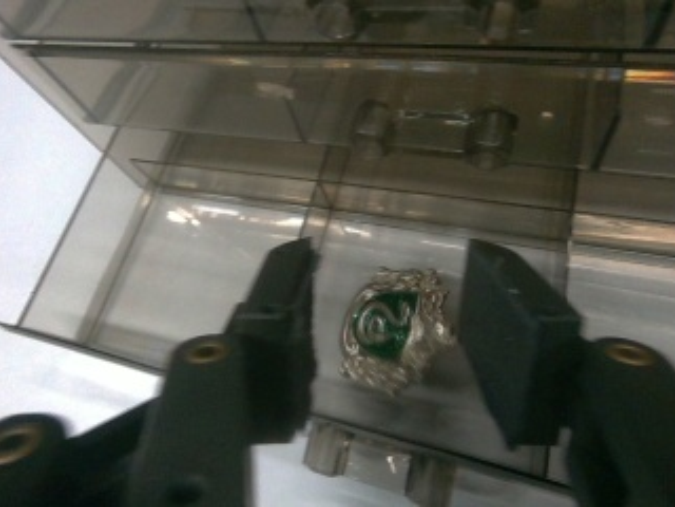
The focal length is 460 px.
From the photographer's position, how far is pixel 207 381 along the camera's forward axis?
0.06m

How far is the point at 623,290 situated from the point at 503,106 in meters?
0.07

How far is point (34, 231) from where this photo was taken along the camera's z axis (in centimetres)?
19.2

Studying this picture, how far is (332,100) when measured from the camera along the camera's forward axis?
0.11 metres

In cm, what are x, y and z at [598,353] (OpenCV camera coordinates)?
(3.8, 1.5, 6.6)

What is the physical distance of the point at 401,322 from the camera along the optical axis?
0.11 metres

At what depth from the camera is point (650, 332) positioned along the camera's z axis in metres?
0.12

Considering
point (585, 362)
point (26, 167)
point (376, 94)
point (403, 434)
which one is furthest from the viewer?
point (26, 167)

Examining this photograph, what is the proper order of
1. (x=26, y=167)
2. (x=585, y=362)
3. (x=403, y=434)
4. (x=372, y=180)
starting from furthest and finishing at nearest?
(x=26, y=167)
(x=372, y=180)
(x=403, y=434)
(x=585, y=362)

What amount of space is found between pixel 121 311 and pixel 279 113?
0.316 ft

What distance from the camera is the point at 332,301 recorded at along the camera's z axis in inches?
5.81

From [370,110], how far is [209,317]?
90mm

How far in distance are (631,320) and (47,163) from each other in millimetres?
236

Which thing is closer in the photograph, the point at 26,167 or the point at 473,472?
the point at 473,472

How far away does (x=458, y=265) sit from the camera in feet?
0.47

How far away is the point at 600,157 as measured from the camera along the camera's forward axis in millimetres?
99

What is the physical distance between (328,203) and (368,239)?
0.066 ft

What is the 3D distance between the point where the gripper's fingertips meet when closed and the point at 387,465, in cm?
5.0

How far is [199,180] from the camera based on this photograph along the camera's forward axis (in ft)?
0.58

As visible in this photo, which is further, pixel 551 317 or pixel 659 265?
pixel 659 265

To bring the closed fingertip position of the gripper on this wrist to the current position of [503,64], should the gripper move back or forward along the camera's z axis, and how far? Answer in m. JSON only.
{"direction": "back", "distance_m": 0.028}

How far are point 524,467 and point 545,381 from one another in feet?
0.20

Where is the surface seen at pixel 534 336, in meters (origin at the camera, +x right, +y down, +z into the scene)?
(0.030, 0.012, 0.068)

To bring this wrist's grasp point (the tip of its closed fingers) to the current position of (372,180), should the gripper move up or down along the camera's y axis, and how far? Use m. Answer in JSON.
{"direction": "up", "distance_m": 0.030}

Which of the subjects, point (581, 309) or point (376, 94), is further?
point (581, 309)

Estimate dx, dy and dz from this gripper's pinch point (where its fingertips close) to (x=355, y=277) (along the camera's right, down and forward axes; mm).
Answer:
(-4, 1, 37)

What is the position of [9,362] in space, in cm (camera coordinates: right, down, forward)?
(-11.9, 3.9, 16.7)
